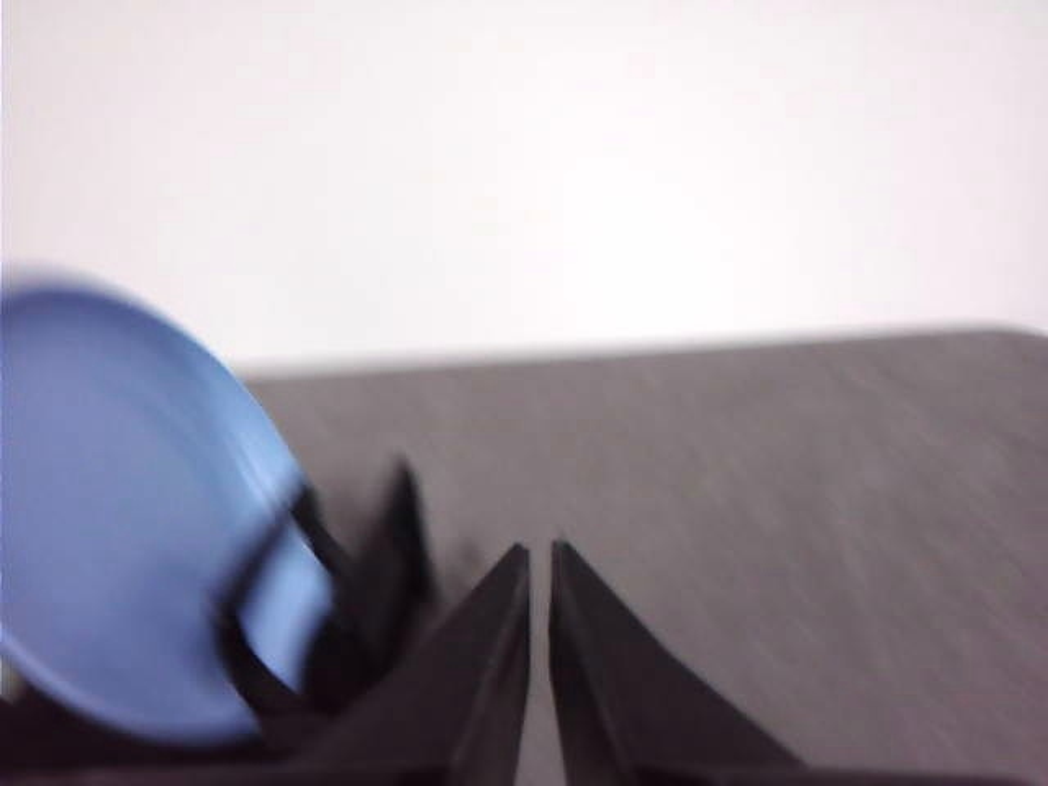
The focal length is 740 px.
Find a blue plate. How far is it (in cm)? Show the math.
Pixel: (148, 467)
Edges: (152, 316), (152, 739)
Apparent size = 739 - 316 = 423 px
Physical size: about 19.4 cm
Distance = focal length * physical size / apparent size = 740 * 19.4 / 423 = 33.9 cm
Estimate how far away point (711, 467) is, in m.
0.496
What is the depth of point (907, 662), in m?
0.327
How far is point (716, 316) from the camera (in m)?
0.728
